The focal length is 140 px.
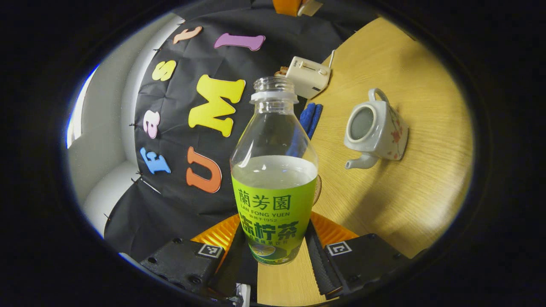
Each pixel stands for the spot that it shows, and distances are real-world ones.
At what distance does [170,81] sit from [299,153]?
3.198 ft

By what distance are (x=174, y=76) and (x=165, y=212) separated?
1.080 metres

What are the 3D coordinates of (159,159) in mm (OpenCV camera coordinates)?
(-793, 25, 709)

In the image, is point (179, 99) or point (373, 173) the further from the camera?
point (179, 99)

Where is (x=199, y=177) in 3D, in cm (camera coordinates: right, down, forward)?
(-44.1, 14.5, 73.3)

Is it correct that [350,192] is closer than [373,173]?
No

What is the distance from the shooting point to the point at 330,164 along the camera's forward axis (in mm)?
292

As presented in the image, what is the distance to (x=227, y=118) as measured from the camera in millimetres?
622

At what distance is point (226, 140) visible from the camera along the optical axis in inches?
25.83

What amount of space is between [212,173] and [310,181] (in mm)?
739

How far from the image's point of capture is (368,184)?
0.533ft

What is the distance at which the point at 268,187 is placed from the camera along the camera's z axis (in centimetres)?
7.6

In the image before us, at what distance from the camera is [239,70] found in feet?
1.821

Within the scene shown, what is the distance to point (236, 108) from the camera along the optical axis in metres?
0.611

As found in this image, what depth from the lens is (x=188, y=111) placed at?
608 mm

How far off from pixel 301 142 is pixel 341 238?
0.088 metres

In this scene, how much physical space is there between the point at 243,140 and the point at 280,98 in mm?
41

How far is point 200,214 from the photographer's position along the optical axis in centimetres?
80.0

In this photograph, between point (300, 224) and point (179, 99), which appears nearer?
point (300, 224)

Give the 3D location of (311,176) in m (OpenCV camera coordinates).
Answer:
(0.025, 0.014, 0.083)

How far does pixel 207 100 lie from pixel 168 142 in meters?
0.400

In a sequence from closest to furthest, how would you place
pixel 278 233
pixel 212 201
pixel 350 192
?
pixel 278 233, pixel 350 192, pixel 212 201

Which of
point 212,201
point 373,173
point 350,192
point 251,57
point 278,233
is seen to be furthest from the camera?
point 212,201
